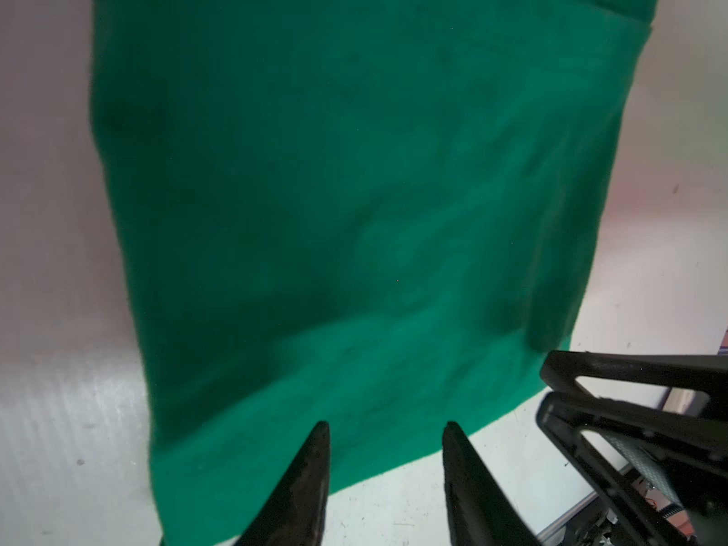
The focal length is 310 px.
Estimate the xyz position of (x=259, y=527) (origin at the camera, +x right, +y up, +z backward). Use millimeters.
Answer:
(-20, -46, -62)

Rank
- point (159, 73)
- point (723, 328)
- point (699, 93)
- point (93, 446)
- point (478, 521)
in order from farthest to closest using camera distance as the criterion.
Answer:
point (723, 328) → point (699, 93) → point (93, 446) → point (159, 73) → point (478, 521)

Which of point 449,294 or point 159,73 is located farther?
point 449,294

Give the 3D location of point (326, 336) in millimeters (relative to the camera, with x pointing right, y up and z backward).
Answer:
(-14, -23, -122)

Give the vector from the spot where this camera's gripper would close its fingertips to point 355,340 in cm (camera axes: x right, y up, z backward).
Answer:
(-0.9, 2.4, -3.2)

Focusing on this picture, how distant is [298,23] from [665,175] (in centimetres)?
28.4

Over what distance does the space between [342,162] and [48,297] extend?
0.090 metres

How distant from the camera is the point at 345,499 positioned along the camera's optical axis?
6.50 inches

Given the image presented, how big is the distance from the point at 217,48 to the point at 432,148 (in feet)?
0.224

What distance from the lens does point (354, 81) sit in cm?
9.2

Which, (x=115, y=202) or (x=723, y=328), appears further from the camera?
(x=723, y=328)

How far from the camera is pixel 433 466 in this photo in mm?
191

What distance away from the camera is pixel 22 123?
79mm

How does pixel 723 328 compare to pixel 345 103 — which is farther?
pixel 723 328

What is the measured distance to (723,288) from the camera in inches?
14.04

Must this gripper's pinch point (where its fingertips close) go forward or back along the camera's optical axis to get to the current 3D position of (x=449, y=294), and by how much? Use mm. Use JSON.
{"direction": "forward", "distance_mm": 37}

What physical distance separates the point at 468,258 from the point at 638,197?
18.0cm

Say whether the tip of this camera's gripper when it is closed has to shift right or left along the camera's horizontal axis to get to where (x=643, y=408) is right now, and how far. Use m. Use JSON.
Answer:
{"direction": "right", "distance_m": 0.095}

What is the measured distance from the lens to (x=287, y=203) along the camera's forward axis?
9.9 cm

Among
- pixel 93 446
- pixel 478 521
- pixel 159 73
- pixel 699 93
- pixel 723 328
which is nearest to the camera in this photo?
pixel 478 521

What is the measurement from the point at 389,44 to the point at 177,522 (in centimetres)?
17.8

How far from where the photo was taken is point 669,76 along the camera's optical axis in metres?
0.185

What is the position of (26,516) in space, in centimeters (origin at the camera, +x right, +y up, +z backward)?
(-10.6, -7.2, -10.6)

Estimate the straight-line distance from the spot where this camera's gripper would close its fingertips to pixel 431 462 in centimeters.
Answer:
11.7

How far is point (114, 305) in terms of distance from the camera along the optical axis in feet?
0.324

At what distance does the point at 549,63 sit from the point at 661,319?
1.036 feet

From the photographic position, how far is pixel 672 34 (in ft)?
0.565
